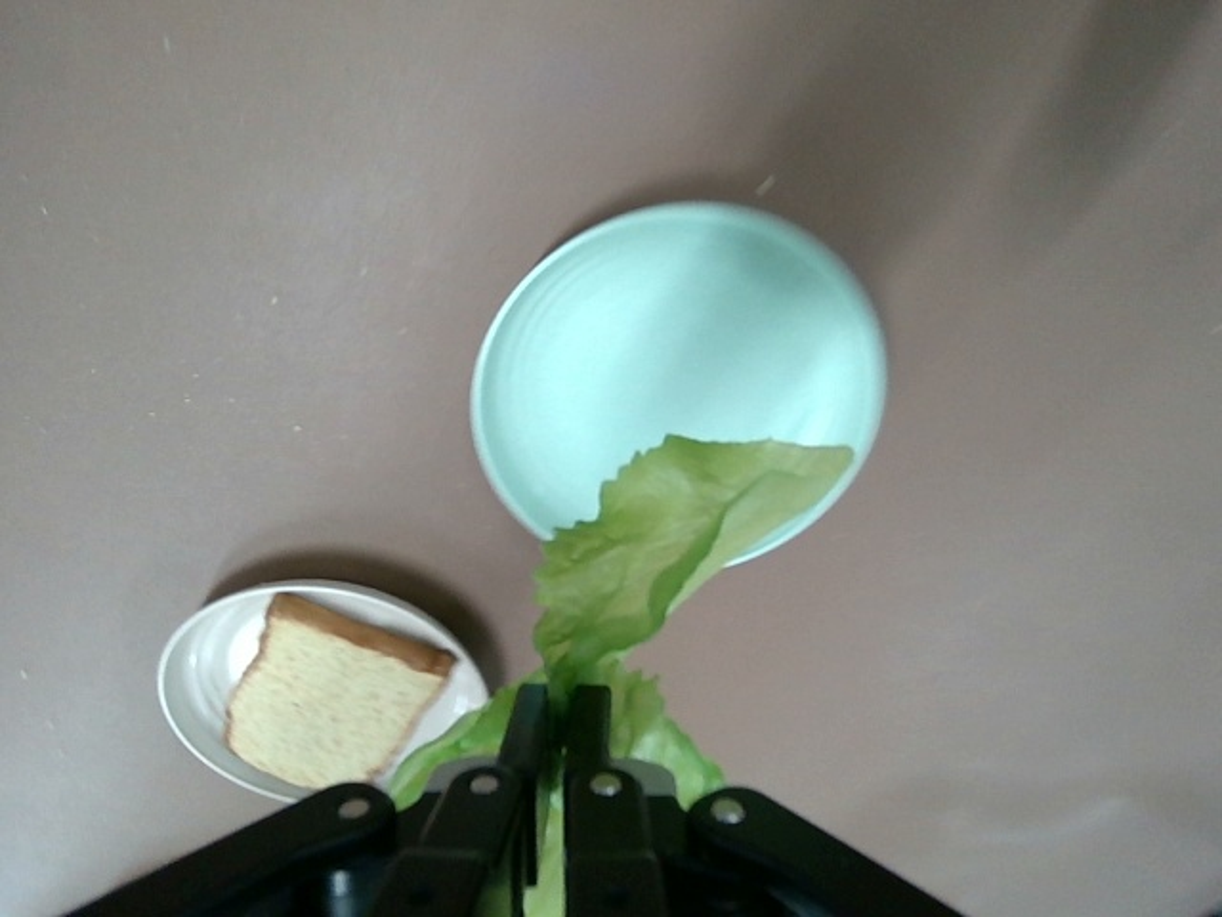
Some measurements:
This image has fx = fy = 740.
What's the tan bread slice's width? Roughly is fine.
Approximately 4in
What's the camera's distance to the tan bread slice? Roughly is fine.
Approximately 18in
